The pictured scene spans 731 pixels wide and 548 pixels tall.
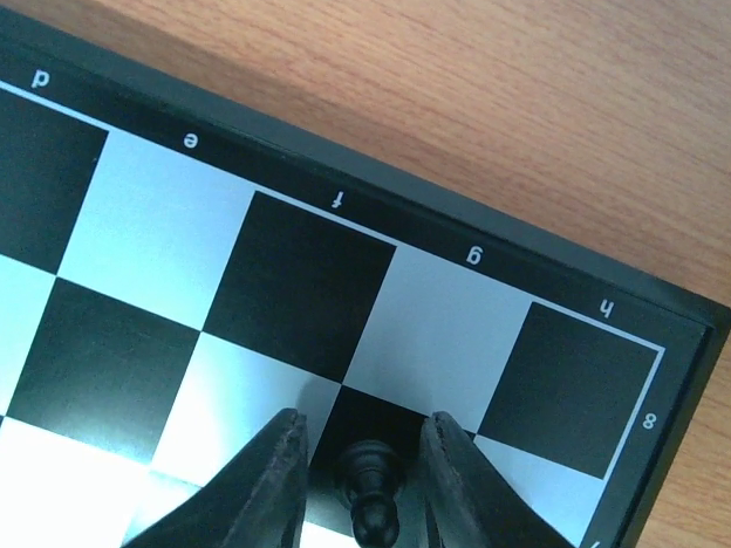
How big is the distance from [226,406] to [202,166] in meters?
0.050

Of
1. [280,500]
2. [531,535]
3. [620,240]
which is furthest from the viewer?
[620,240]

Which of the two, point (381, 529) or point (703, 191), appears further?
point (703, 191)

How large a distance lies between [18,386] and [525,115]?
0.129 meters

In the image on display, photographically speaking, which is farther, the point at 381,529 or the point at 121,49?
the point at 121,49

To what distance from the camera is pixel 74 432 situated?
0.313 feet

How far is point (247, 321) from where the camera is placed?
0.314 ft

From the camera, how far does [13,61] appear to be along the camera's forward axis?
0.090 m

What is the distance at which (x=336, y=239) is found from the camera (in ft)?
0.314

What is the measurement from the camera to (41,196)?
92mm

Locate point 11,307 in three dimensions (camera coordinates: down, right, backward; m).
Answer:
(0.007, -0.073, -0.093)

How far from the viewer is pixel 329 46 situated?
0.357 feet

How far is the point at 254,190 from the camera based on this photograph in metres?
0.094

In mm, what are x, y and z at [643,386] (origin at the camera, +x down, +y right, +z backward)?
(25, 62, -102)

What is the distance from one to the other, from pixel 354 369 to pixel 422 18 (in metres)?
0.084

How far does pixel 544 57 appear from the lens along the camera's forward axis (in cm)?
11.2

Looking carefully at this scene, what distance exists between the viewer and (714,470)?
122 millimetres

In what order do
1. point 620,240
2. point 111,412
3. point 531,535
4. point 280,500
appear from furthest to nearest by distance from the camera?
point 620,240 → point 111,412 → point 280,500 → point 531,535

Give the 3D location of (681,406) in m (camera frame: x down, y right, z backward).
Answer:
(0.030, 0.071, -0.103)

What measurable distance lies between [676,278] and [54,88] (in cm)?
15.0

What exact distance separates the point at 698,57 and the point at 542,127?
43 mm

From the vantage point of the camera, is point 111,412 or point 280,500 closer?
point 280,500
